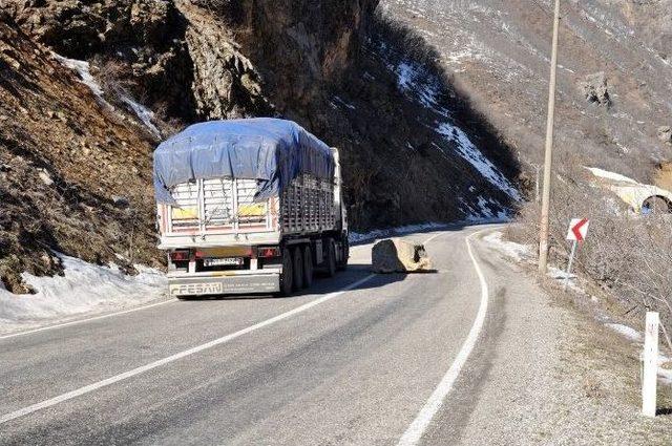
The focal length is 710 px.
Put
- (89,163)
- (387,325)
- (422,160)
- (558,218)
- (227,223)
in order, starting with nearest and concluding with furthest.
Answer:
(387,325) → (227,223) → (89,163) → (558,218) → (422,160)

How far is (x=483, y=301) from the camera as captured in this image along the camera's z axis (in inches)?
530

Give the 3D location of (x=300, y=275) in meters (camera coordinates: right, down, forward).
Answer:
(-0.77, 1.14, 15.47)

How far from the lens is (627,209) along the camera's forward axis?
2355 cm

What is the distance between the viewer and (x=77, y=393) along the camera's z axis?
6.43 m

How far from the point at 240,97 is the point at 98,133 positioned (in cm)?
1118

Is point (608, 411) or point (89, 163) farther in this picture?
point (89, 163)

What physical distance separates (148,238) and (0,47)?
1012cm

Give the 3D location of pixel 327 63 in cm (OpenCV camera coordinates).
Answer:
(-66, -1174, 5231)

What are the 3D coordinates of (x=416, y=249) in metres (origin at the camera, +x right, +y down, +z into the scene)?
(2.22, 0.73, 19.66)

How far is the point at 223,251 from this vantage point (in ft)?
45.0

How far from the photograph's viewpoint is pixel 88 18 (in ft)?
93.2

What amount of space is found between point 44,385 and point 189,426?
205 cm

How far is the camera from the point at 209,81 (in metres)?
31.9

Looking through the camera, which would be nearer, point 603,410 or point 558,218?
point 603,410

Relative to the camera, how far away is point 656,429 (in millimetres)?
5645

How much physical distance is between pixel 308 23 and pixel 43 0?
67.1ft

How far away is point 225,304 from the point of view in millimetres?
13273

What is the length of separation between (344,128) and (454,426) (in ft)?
149

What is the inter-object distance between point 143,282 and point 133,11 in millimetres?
17709

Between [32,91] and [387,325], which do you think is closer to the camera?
[387,325]

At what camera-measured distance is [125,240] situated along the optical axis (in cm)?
1786

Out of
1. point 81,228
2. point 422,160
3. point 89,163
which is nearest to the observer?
point 81,228
